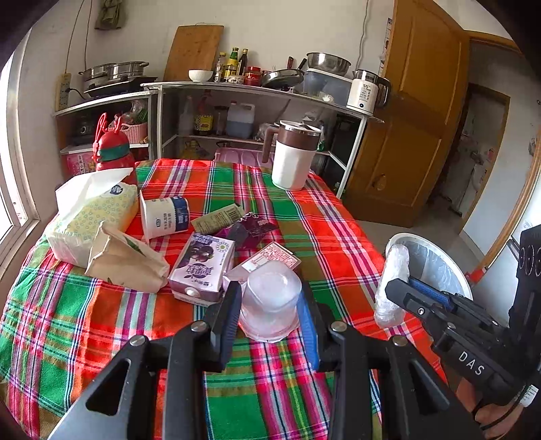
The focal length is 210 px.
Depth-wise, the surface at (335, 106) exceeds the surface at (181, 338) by 73.7 cm.
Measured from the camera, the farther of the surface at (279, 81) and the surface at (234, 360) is the surface at (279, 81).
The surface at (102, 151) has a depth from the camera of 23.0 cm.
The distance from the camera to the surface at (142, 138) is 77.8 cm.
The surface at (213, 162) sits 44.5 cm from the camera.
